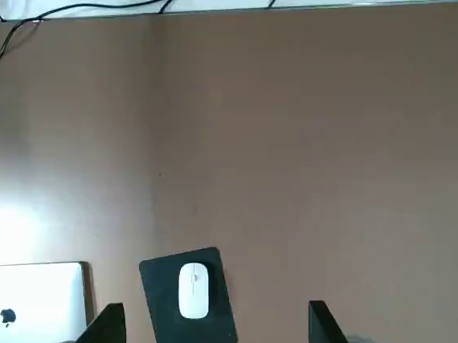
### Longest side of the white mouse — how long? Roughly is fine.
~4 inches

### I need the width of the white mouse. Roughly is fine.
~2 inches

